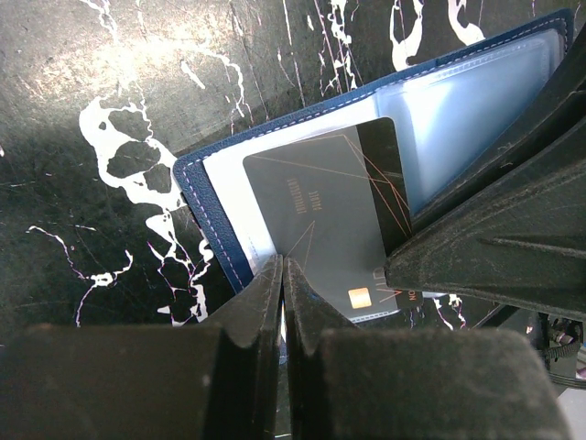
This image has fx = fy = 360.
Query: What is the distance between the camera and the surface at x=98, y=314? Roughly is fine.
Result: around 5 in
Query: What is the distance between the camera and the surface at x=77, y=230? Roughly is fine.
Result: around 5 in
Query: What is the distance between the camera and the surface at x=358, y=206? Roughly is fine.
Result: around 5 in
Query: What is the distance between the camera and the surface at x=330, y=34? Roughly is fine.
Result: around 6 in
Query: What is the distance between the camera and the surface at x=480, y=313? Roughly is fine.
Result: around 9 in
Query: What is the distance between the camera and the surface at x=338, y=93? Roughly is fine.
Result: around 6 in
